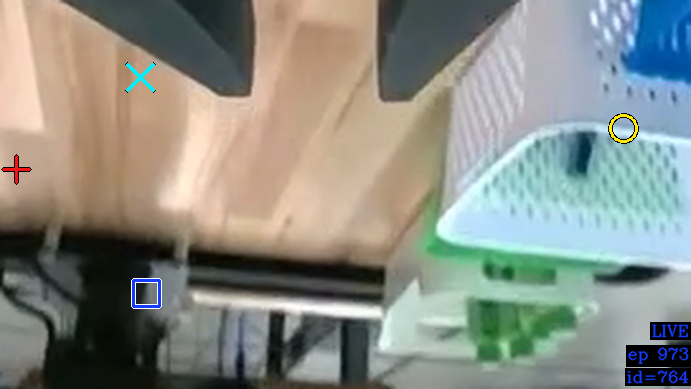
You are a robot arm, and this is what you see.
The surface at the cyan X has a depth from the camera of 47.7 cm.
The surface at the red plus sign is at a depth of 60.2 cm.
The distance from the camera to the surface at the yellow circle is 33.1 cm.
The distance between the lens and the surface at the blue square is 76.4 cm.
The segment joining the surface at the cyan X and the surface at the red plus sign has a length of 18.0 cm.
